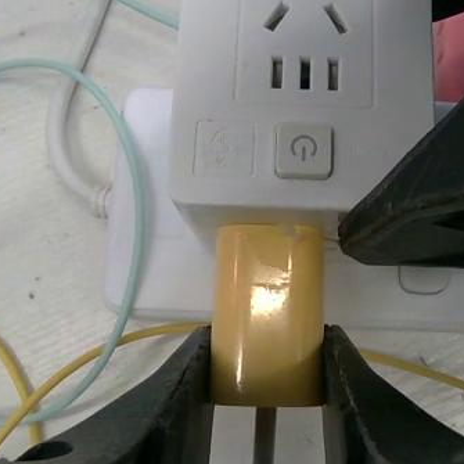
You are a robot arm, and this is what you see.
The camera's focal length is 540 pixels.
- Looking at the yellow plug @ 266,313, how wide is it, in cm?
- Close to 2.5 cm.
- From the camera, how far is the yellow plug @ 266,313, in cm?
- I'd estimate 12.5 cm.
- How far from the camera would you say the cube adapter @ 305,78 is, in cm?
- 12.5 cm.
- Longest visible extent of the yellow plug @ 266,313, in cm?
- 4.1 cm end to end.
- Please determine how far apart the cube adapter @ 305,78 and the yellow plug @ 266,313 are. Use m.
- Straight line: 0.055 m.
